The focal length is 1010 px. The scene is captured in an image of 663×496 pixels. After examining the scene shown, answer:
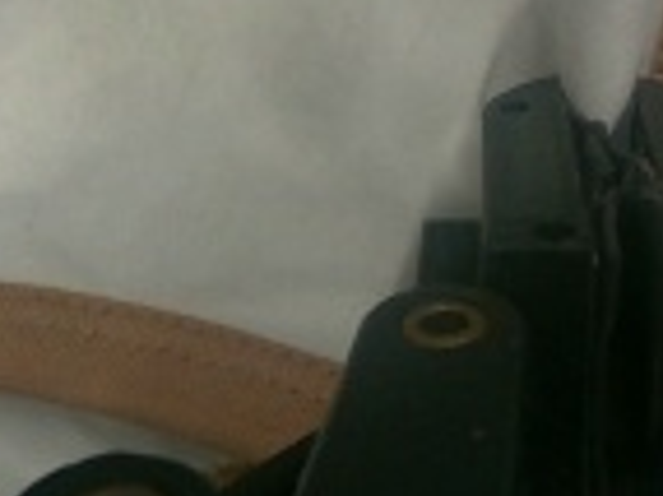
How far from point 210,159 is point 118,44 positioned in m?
0.032

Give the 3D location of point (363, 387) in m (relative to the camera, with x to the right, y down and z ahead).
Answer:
(0.002, 0.009, 0.067)

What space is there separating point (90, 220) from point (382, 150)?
29 millimetres

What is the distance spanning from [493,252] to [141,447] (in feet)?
0.126

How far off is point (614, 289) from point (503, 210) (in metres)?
0.011

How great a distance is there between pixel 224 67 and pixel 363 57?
1.5 cm

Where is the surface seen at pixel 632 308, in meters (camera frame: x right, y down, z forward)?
(0.025, 0.005, 0.081)

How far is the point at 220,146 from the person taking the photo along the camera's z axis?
0.102 m

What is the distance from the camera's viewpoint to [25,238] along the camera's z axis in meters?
0.103

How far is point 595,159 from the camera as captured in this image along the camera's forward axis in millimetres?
90

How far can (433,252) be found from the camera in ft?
0.292

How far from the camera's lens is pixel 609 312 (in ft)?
0.265

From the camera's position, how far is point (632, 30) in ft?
0.309

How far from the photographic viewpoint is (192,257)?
9.9 centimetres

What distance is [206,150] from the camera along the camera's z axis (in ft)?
0.333

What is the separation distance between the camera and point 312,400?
0.297 feet

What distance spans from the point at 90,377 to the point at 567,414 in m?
0.043

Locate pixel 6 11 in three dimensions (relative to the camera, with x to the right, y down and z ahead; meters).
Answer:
(-0.040, -0.030, 0.132)
